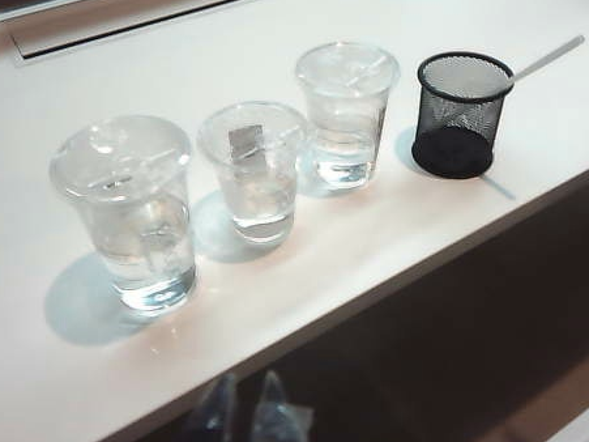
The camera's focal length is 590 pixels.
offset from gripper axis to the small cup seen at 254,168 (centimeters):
left: 3.7 / down: 15.3
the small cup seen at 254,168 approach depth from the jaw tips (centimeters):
34.5
